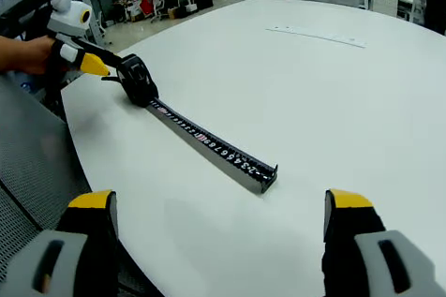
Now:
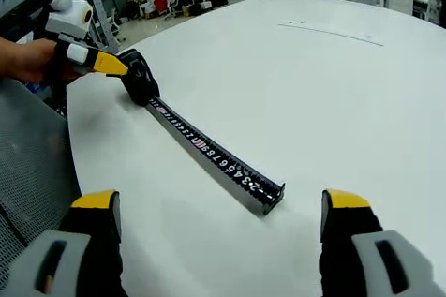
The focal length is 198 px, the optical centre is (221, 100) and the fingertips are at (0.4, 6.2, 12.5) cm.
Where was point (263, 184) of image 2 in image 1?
[261, 170]
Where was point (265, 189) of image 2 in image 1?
[262, 172]
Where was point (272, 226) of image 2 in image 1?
[268, 211]
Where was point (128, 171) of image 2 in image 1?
[131, 172]
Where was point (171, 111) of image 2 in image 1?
[172, 111]
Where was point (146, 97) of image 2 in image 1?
[147, 99]
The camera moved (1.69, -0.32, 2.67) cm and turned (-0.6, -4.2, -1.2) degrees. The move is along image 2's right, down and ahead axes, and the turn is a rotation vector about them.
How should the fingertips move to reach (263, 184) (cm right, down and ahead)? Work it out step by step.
Same point in image 1: (261, 170)
Lens distortion: too large to triangulate
Estimated depth ≈ 15.0 cm
Right of the camera ≈ 3.5 cm
Down from the camera ≈ 7.0 cm
Offset = (right, down, depth) - fingertips = (3.5, 7.0, 15.0) - (0.4, 6.2, 12.5) = (3.1, 0.8, 2.5) cm
Between the fingers? no
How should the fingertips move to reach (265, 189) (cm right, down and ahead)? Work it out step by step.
Same point in image 1: (262, 172)
Lens distortion: too large to triangulate
Estimated depth ≈ 14.6 cm
Right of the camera ≈ 3.5 cm
Down from the camera ≈ 7.2 cm
Offset = (right, down, depth) - fingertips = (3.5, 7.2, 14.6) - (0.4, 6.2, 12.5) = (3.1, 1.0, 2.1) cm
Between the fingers? no
